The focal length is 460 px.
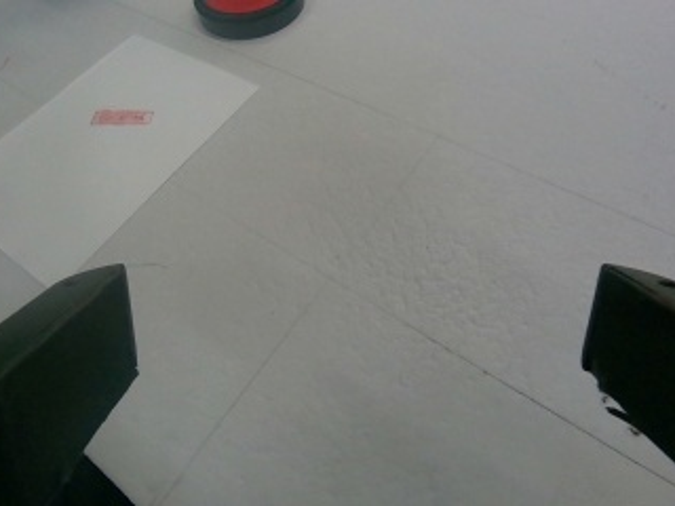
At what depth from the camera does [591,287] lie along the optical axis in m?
0.182

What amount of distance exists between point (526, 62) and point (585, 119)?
47mm

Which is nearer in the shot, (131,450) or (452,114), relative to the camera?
(131,450)

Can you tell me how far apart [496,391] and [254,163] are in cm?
14.8

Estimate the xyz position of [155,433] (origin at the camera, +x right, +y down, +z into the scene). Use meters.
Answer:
(-0.067, 0.066, 0.165)

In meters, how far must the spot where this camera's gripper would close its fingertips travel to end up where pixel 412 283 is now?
0.080

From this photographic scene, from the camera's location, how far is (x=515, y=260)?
19.0cm

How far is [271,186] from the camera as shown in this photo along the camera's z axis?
217 mm

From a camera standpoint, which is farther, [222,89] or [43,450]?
[222,89]

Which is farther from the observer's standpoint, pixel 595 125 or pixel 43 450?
pixel 595 125

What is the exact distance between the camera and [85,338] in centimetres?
7.5

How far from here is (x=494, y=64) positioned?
0.814ft

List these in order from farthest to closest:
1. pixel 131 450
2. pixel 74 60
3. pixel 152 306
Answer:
pixel 74 60
pixel 152 306
pixel 131 450

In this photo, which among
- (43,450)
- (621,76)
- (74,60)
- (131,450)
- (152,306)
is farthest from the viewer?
(74,60)

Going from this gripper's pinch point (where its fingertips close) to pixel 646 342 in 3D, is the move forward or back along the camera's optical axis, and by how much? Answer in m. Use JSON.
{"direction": "back", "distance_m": 0.034}

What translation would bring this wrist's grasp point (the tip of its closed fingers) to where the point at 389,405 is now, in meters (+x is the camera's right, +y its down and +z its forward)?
(0.015, 0.048, 0.052)

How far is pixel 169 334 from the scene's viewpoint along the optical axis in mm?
183

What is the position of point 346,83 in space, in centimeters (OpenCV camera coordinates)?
(0.5, -9.2, 24.9)

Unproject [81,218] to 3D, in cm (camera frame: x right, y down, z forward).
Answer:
(-12.4, -1.7, 21.5)

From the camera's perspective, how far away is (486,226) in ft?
0.652

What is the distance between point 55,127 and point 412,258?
20.9 centimetres

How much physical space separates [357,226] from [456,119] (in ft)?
0.261

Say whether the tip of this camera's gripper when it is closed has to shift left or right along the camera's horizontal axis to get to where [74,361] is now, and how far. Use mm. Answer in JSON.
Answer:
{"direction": "left", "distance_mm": 46}

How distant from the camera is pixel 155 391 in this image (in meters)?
0.173

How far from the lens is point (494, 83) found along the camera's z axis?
24.1 cm

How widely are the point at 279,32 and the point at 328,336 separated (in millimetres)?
194

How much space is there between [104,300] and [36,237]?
0.166m
